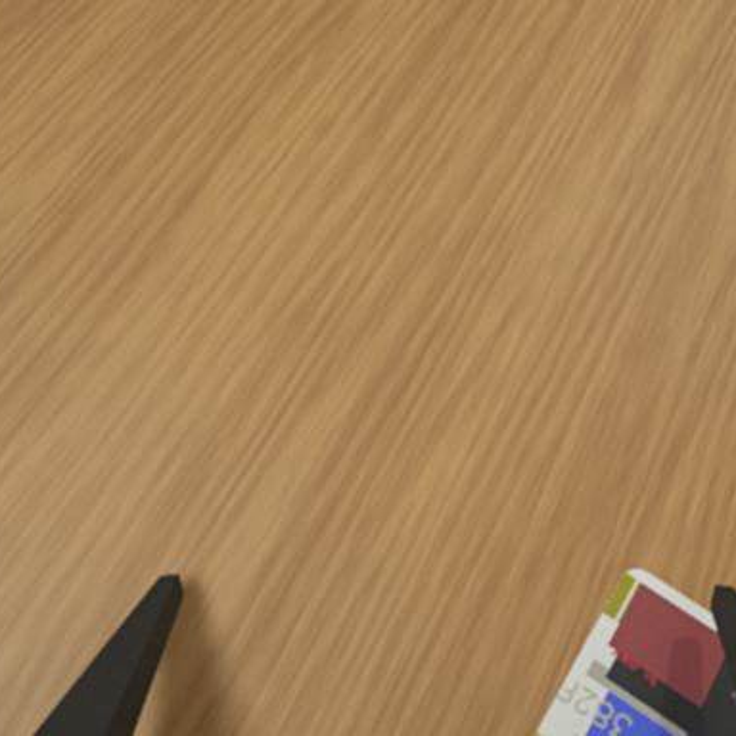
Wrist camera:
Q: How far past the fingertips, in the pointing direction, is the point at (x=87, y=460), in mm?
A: 17
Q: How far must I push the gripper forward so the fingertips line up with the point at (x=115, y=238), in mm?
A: 53
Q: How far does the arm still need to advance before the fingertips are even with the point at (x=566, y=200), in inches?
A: 2.8
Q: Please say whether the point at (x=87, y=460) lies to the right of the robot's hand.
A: No
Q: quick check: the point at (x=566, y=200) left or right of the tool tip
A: right
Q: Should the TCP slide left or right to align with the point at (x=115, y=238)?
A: left
